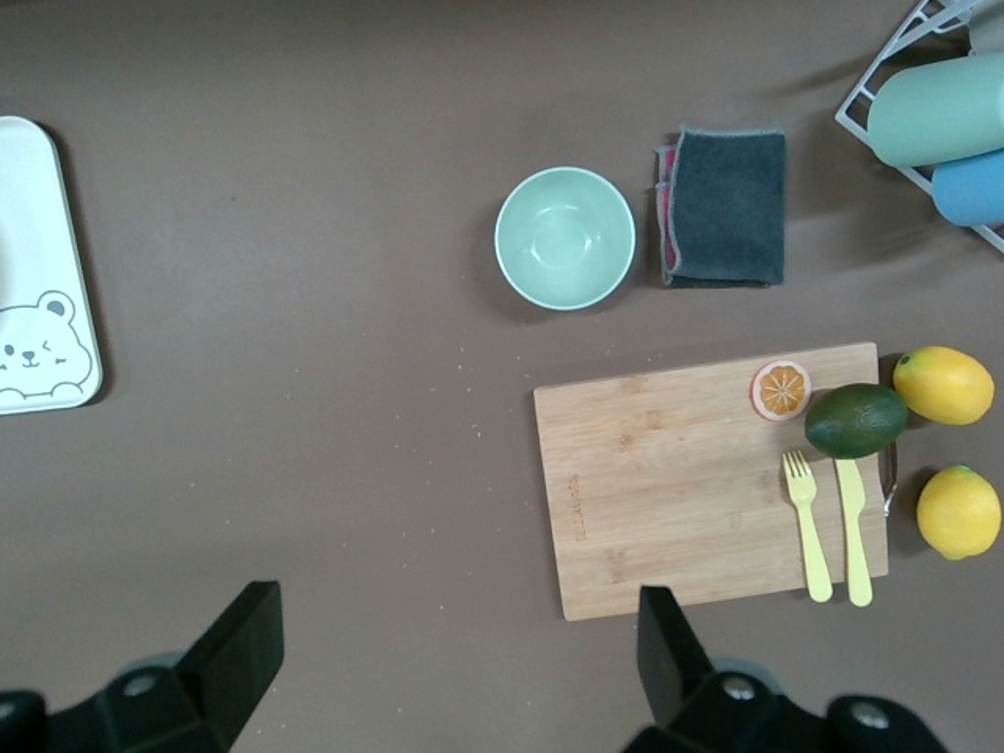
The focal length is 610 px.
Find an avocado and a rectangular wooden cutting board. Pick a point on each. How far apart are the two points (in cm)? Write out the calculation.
Avocado: pixel (855, 419), depth ≈ 52.8 cm
Rectangular wooden cutting board: pixel (664, 477), depth ≈ 58.9 cm
Difference across the image ≈ 16.4 cm
Depth difference = 58.9 − 52.8 = 6.1 cm
Distance = √(difference across the image² + depth difference²) = √(16.4² + 6.1²) = 17.5 cm
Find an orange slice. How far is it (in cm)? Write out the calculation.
Pixel: (782, 385)
Opposite edges: (781, 360), (781, 419)
Apparent span = 419 − 360 = 59 px
Real span ≈ 5.7 cm
Depth = focal length × real span / apparent span = 610 × 5.7 / 59 = 58.9 cm
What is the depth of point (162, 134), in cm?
55.3
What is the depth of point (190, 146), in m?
0.555
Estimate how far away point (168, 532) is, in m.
0.603
